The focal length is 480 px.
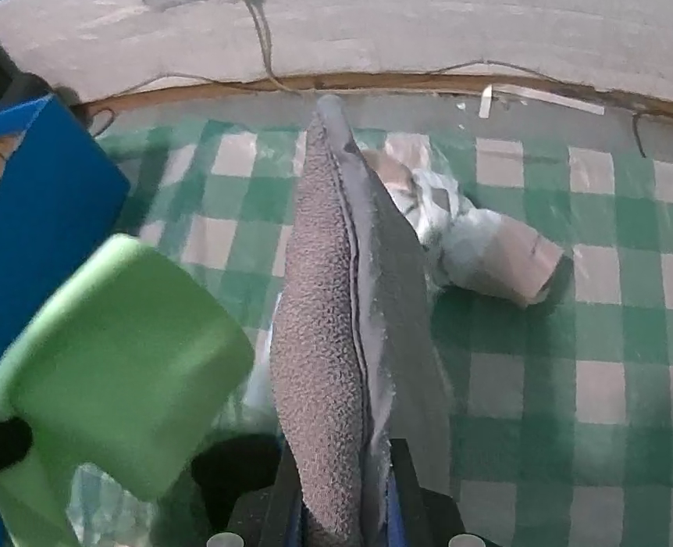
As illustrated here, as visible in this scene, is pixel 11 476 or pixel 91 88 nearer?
pixel 11 476

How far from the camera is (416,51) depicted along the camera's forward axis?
0.81 meters

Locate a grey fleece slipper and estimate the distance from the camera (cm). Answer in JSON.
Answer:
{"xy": [335, 328], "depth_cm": 10.5}

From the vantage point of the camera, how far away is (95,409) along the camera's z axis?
15.3cm

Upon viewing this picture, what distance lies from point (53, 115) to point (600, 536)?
16.51 inches

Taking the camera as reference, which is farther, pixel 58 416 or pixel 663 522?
pixel 663 522

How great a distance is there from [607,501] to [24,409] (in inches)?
10.53

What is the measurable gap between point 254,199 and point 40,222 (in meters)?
0.15

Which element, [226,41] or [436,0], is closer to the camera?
[436,0]

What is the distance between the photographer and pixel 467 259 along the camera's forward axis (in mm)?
239

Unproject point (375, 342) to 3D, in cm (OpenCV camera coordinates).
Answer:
(0.8, 1.5, 10.4)

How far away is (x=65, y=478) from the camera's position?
0.16 metres

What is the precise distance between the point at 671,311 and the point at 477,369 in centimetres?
12.8

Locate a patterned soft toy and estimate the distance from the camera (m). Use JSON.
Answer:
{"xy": [483, 242], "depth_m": 0.239}

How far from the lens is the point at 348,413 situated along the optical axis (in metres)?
0.10

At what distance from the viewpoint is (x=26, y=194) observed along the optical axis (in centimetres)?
26.6

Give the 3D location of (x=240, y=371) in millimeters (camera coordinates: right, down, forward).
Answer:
(-40, 40, 196)

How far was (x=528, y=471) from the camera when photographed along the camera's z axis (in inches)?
8.60

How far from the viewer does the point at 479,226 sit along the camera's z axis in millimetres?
244
